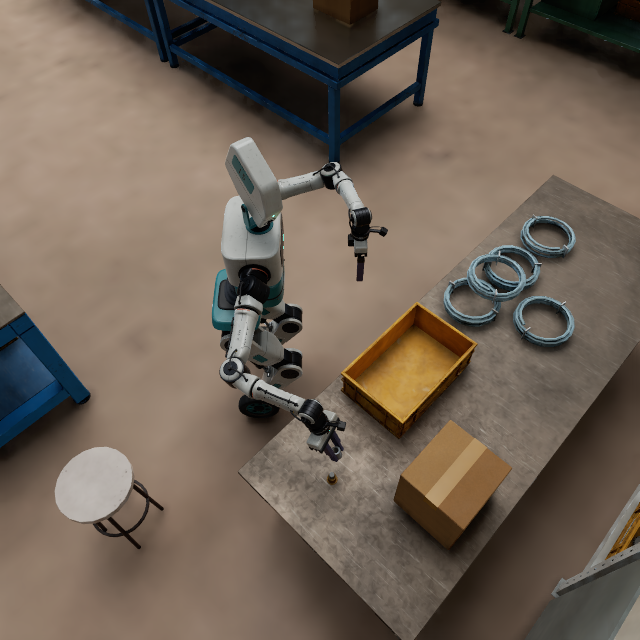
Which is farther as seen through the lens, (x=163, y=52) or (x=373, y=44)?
(x=163, y=52)

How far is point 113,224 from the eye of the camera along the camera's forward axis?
3.70 m

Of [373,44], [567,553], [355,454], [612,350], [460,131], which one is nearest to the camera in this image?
[355,454]

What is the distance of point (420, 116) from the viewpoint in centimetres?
429.7

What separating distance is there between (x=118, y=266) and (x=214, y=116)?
63.39 inches

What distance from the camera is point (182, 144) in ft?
13.67

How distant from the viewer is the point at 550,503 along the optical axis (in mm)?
2581

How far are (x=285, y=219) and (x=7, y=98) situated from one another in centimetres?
278.2

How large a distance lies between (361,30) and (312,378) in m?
2.28

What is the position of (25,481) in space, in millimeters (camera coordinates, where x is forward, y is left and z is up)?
(2698, 1450, -795)

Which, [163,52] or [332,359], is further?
[163,52]

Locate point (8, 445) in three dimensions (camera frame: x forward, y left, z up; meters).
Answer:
(2.808, 1.595, -0.643)

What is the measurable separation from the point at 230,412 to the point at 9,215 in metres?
2.23

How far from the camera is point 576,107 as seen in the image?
4.32m

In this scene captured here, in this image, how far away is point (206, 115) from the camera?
14.326ft

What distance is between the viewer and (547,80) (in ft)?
14.88

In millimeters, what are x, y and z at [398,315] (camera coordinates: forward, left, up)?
(3217, -461, 26)

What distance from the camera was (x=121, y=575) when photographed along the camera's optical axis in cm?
244.4

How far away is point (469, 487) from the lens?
5.524 ft

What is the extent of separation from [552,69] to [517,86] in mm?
415

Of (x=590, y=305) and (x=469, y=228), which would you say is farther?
(x=469, y=228)

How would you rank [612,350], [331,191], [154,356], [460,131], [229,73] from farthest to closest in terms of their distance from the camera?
[229,73]
[460,131]
[331,191]
[154,356]
[612,350]

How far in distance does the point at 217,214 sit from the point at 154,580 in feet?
7.48
